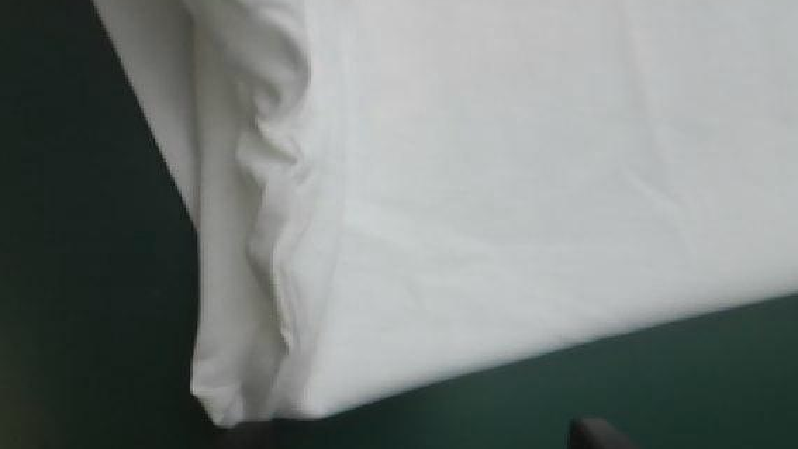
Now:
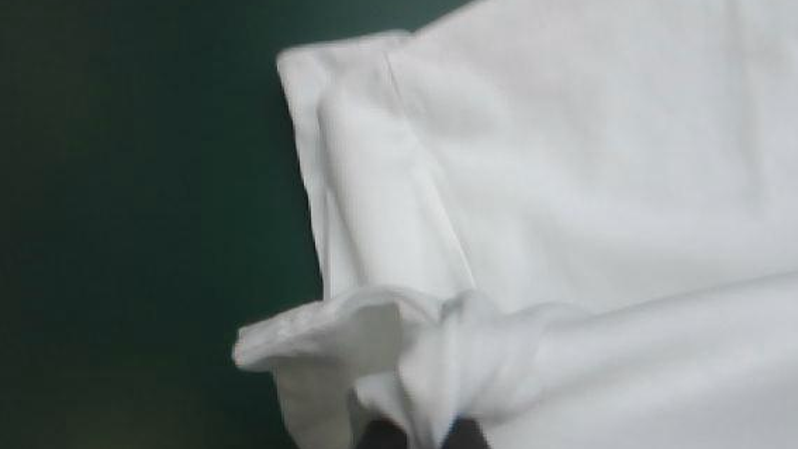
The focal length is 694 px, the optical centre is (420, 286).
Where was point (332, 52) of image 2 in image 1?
out of view
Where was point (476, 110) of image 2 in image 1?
out of view
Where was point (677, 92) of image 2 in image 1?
out of view
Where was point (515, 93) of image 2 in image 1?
out of view
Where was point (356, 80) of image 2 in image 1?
out of view
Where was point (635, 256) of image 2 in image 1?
out of view
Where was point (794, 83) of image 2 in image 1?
out of view
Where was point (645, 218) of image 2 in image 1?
out of view
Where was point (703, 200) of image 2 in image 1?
out of view
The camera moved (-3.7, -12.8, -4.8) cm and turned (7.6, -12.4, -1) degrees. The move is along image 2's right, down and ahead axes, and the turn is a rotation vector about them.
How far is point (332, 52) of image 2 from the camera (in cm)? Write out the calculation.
Same point in image 1: out of view, so can't triangulate
Estimated depth ≈ 24.0 cm
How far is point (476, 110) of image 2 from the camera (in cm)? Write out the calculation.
Same point in image 1: out of view, so can't triangulate
Estimated depth ≈ 23.3 cm
